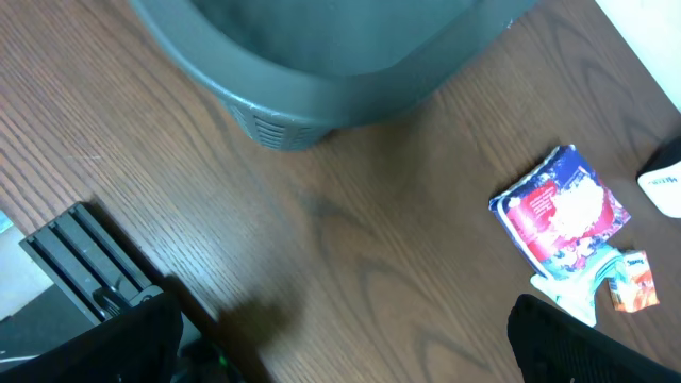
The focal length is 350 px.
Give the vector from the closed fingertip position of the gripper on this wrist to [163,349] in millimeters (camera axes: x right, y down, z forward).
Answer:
(-46, 8, -5)

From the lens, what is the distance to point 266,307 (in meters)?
0.38

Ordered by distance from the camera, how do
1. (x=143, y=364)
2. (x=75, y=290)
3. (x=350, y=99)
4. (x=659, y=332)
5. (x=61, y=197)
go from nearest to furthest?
(x=143, y=364) → (x=350, y=99) → (x=75, y=290) → (x=61, y=197) → (x=659, y=332)

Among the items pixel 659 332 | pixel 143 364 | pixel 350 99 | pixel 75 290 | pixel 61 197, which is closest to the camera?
pixel 143 364

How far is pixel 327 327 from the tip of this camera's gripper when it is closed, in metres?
0.32

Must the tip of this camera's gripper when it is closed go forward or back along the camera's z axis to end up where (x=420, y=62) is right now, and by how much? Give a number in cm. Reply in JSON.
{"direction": "forward", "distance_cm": 5.8}

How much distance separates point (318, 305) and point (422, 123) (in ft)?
0.85

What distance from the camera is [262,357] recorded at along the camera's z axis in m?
0.37

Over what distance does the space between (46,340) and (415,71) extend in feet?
1.33

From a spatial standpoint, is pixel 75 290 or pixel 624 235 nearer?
pixel 75 290

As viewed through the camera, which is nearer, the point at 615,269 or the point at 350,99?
the point at 350,99

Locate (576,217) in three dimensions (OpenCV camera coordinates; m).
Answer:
(0.275, 0.030, 0.405)

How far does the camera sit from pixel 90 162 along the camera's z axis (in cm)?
35.6

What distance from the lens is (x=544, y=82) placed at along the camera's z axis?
1.647 ft

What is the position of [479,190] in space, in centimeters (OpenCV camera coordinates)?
(17.9, -0.1, 45.4)

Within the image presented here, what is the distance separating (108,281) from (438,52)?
0.36 m

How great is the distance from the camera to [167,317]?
93 millimetres

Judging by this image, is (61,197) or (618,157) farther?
(618,157)

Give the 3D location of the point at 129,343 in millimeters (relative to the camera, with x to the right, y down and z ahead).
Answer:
(-48, 34, 76)

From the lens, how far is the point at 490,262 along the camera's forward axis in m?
0.44

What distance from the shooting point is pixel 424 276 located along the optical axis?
42.2cm

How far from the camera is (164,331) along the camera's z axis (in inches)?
3.57

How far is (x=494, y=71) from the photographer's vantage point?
48.4 centimetres

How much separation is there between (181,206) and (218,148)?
0.07m

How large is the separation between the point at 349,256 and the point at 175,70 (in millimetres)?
290

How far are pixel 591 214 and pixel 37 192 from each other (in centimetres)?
60.7

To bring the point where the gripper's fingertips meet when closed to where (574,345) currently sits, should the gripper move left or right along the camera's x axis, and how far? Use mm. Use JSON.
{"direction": "right", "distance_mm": 48}
